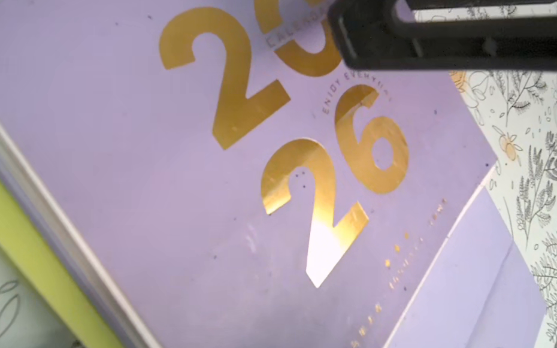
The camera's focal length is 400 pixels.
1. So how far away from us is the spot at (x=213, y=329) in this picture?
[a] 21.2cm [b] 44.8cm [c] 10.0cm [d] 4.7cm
c
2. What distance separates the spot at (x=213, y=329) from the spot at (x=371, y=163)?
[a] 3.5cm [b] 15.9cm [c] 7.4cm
c
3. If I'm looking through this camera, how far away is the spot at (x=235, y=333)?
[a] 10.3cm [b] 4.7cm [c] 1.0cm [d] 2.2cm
a
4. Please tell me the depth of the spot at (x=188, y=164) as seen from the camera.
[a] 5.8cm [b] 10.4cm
b
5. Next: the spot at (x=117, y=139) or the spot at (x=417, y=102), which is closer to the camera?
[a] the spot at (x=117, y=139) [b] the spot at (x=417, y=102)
a
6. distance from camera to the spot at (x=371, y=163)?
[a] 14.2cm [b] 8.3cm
a
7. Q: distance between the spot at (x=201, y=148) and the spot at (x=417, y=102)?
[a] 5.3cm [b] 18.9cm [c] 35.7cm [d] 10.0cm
d
